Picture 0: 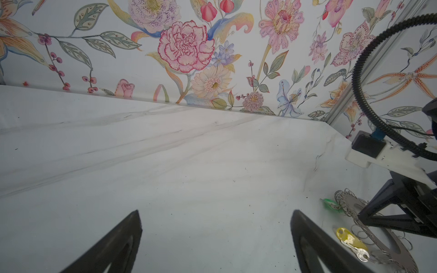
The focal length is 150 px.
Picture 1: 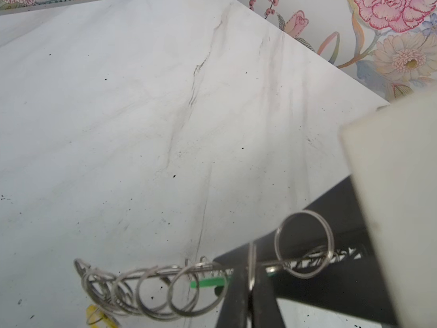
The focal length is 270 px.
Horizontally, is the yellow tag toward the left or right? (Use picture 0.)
right
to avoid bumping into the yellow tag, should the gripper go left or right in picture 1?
right
